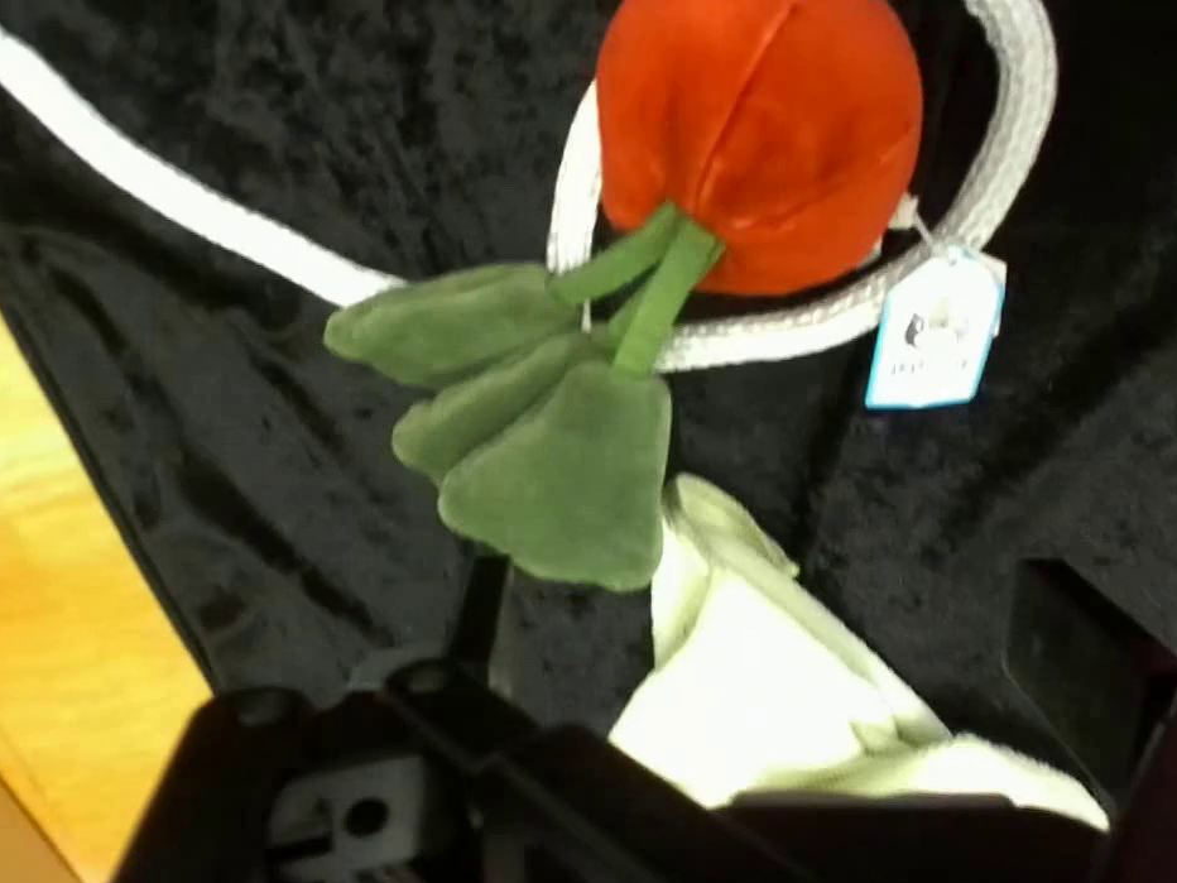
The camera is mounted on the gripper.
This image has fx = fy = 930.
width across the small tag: 3.3 centimeters
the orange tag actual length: can't see any orange tag
